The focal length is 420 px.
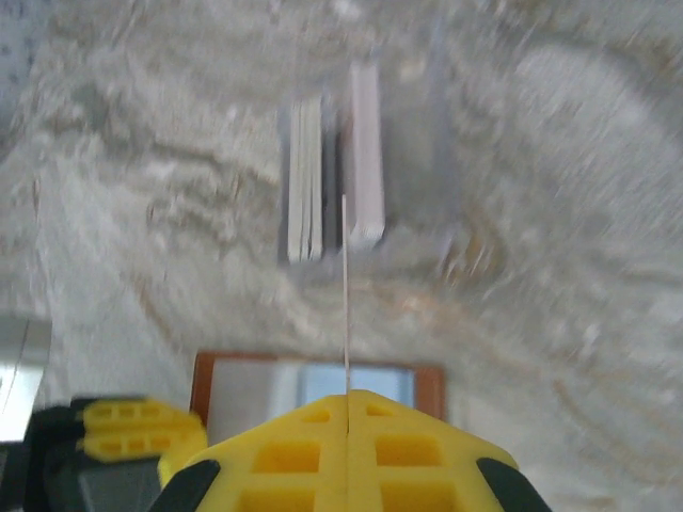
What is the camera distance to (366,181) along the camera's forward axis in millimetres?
185

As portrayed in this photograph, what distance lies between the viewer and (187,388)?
289mm

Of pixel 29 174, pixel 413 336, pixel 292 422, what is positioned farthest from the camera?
pixel 29 174

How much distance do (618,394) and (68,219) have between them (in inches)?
17.77

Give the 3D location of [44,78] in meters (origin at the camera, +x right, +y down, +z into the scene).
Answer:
(-0.349, -0.208, 0.482)

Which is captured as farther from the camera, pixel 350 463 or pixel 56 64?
pixel 56 64

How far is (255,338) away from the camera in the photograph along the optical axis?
0.271 metres

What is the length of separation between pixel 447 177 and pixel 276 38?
18.6 cm

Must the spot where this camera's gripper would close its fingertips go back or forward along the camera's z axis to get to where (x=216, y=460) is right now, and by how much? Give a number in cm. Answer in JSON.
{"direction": "back", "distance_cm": 2.9}

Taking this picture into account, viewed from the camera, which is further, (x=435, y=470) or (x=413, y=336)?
(x=413, y=336)

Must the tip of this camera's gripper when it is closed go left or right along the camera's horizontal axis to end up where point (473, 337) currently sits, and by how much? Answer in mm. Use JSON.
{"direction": "right", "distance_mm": 65}

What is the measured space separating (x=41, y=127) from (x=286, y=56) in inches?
12.99

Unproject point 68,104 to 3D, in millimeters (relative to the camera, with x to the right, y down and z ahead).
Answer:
(-295, -164, 444)

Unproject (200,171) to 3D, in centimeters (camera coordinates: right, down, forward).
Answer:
(-11.3, -6.7, 32.8)

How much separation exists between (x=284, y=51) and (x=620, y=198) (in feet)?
0.811

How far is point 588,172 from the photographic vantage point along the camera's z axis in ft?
0.664

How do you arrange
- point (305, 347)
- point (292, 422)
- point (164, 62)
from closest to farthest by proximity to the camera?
point (292, 422), point (305, 347), point (164, 62)

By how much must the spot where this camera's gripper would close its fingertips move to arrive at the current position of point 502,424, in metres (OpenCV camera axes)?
(0.075, 0.044, 0.104)

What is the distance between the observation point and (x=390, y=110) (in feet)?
0.855

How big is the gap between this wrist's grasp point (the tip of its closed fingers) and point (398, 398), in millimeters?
136

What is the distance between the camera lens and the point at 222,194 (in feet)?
1.022

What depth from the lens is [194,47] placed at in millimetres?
364

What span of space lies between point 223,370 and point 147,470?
81 mm

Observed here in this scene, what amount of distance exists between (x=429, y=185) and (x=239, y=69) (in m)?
0.195

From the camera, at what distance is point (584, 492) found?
0.582 ft

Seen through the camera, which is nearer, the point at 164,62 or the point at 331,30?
the point at 331,30

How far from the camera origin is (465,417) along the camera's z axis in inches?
8.06
